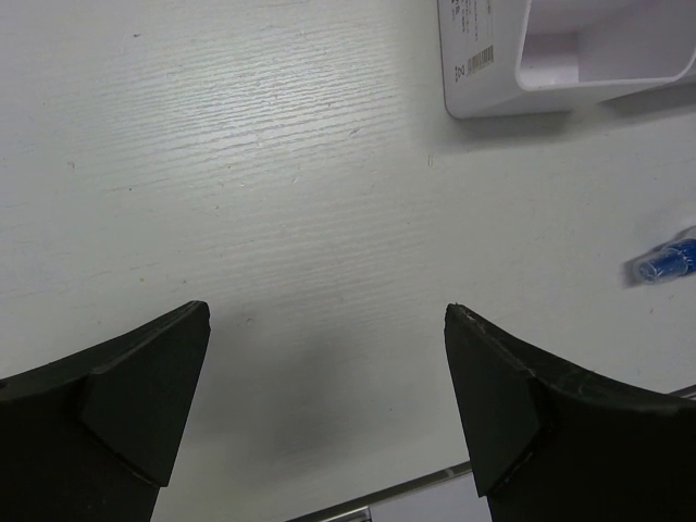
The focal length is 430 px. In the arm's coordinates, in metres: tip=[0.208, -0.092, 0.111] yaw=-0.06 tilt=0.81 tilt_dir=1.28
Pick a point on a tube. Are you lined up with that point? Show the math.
Tube: pixel (666, 261)
Where the gripper would land if lowered vertically: (291, 277)
Gap right in the image: about 0.242 m
Gap up in the image: about 0.006 m
Image right, in the arm's axes = (cos(yaw), sin(yaw)) = (cos(-0.06), sin(-0.06)) = (0.998, -0.060)
Image up, in the arm's axes = (-sin(yaw), cos(yaw)) = (0.060, 0.998)
Move = gap right * image right + gap up * image up = 0.242 * (0.998, -0.060) + 0.006 * (0.060, 0.998) = (0.242, -0.009) m
New position = tip + move = (0.208, -0.092) + (0.242, -0.009) = (0.450, -0.101) m
Distance to move = sqrt(0.242^2 + (-0.009)^2) = 0.242 m
Lined up (within 0.02 m)? 0.242 >= 0.02, so no
